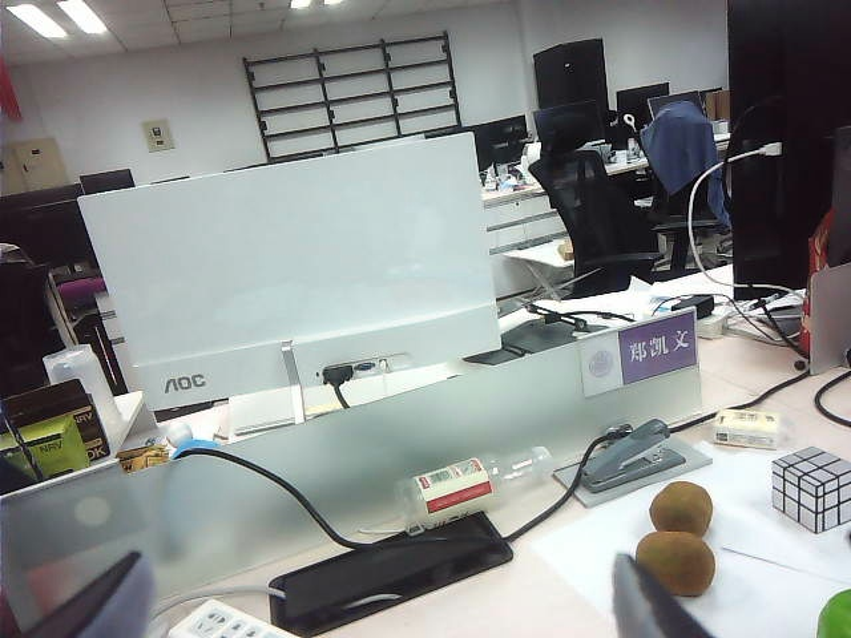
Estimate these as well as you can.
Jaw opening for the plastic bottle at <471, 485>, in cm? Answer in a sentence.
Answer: A grasp on the plastic bottle at <471, 485> requires a jaw opening of about 6 cm.
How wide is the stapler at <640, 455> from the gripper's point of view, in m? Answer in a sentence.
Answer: The real width of the stapler at <640, 455> is roughly 0.05 m.
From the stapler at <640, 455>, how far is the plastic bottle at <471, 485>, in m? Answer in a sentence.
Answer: The direct distance between the stapler at <640, 455> and the plastic bottle at <471, 485> works out to 0.22 m.
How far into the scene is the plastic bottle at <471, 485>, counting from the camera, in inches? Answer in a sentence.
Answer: The plastic bottle at <471, 485> lies at roughly 29 in from the camera.
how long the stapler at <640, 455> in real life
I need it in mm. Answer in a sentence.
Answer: The longest measurement of the stapler at <640, 455> is around 114 mm.
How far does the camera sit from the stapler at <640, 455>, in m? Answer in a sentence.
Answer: In camera coordinates, the stapler at <640, 455> has a depth of 0.76 m.
